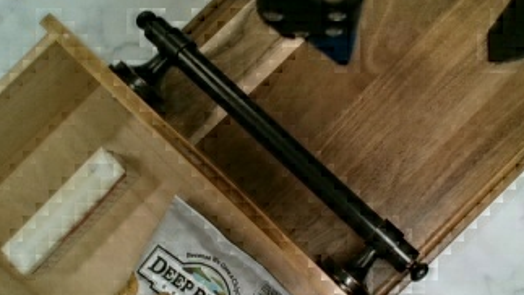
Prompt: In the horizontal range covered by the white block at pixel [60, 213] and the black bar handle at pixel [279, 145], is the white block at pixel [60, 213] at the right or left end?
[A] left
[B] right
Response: A

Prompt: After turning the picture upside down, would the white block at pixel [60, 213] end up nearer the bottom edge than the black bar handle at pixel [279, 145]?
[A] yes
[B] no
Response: B

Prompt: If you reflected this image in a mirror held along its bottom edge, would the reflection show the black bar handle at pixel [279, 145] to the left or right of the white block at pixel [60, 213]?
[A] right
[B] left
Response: A

